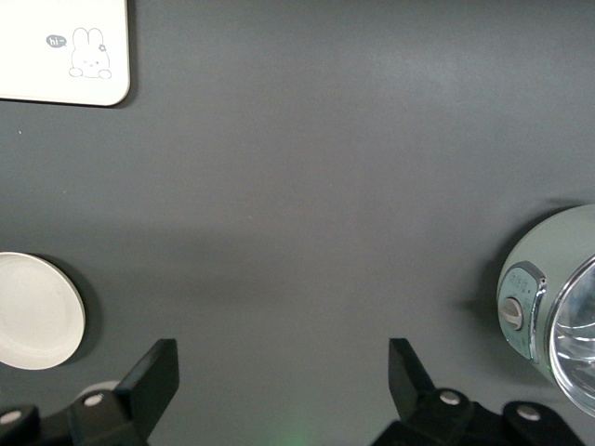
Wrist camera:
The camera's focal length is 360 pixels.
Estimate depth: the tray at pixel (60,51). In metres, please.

Around 0.486 m.

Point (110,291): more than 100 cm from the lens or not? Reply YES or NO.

NO

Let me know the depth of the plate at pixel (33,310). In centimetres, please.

57.4 cm from the camera.

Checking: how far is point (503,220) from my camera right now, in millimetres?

I'd say 505 mm.

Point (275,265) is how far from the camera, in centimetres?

Close to 53.9 cm.

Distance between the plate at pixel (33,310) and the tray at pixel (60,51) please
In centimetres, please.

approx 39.9 cm

